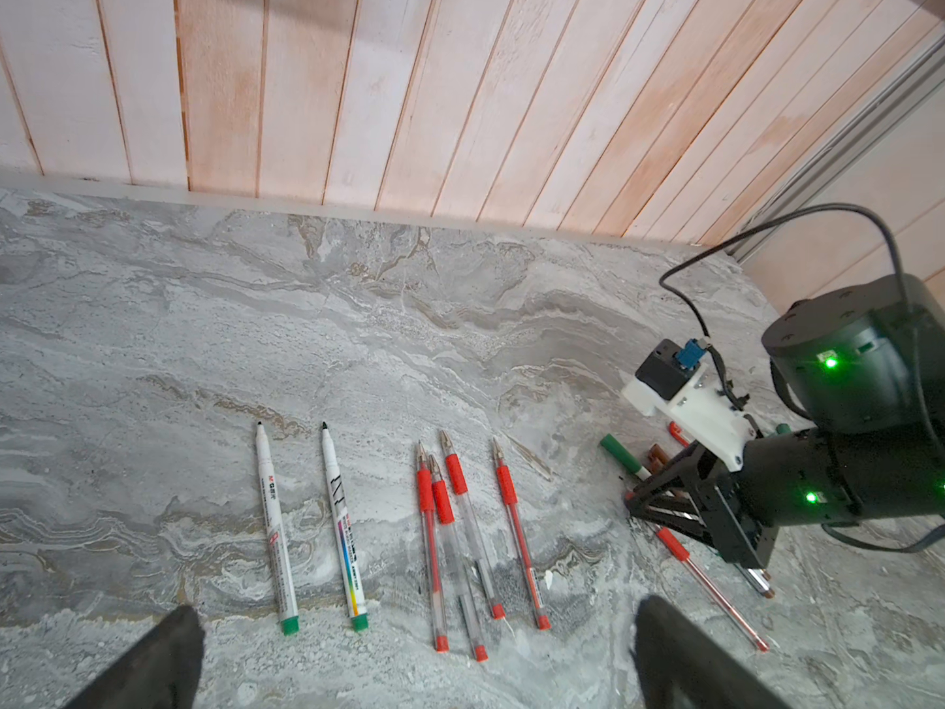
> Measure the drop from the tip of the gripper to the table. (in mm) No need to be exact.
206 millimetres.
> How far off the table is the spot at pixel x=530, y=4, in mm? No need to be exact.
203 millimetres.
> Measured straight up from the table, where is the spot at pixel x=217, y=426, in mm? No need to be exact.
0 millimetres.
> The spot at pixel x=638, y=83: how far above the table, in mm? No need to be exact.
172 millimetres.
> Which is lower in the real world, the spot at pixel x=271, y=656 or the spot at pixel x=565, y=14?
The spot at pixel x=271, y=656.
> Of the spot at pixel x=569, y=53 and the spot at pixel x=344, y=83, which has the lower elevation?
The spot at pixel x=344, y=83.
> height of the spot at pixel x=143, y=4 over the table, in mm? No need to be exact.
127 millimetres.
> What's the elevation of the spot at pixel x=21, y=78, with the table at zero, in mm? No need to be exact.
60 millimetres.
